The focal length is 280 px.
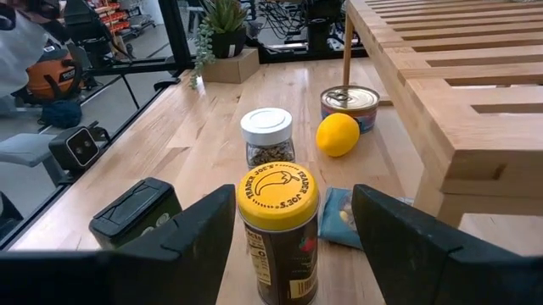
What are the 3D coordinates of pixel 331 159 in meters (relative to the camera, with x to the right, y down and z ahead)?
(0.079, 0.009, 0.357)

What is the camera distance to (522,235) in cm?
24.2

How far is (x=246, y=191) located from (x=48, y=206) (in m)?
0.308

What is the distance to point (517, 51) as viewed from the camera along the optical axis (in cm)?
13.5

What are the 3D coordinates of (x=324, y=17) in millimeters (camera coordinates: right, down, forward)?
(129, -322, 647)

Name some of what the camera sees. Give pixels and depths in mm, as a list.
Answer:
- white-lidded jar [266,135]: 222 mm
- yellow-lidded jar [276,229]: 153 mm

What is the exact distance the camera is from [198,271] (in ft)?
0.216

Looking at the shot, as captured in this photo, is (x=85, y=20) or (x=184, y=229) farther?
(x=85, y=20)

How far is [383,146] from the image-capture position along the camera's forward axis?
36.9 cm

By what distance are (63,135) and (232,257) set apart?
0.294 metres

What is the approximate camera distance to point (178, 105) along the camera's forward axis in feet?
1.772

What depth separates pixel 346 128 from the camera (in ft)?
1.119

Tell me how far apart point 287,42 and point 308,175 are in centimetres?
67.8

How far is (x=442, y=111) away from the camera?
97mm

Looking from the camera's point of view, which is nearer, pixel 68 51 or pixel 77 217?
pixel 77 217

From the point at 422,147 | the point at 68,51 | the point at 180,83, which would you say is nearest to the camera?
the point at 422,147

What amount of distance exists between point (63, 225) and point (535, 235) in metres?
0.470

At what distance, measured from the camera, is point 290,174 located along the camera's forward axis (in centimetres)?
17.1
